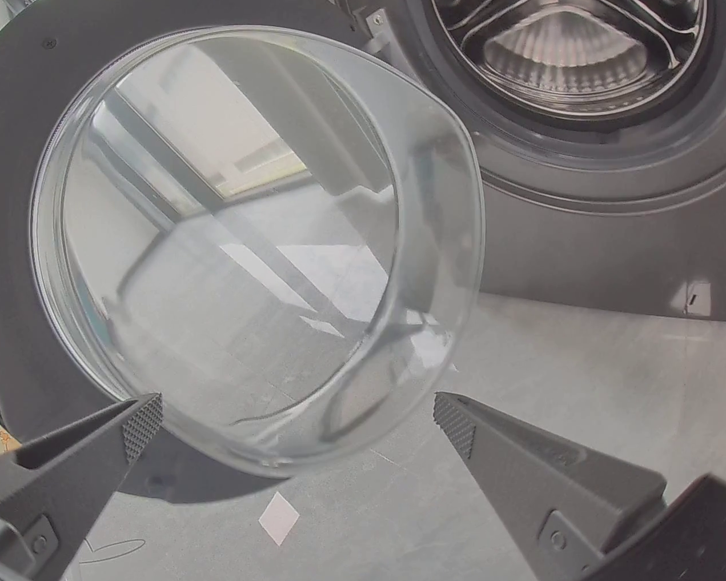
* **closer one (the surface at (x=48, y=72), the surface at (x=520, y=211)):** The surface at (x=48, y=72)
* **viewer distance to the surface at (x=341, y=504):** 498 millimetres
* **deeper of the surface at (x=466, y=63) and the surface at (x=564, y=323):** The surface at (x=564, y=323)
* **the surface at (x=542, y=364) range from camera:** 479 millimetres
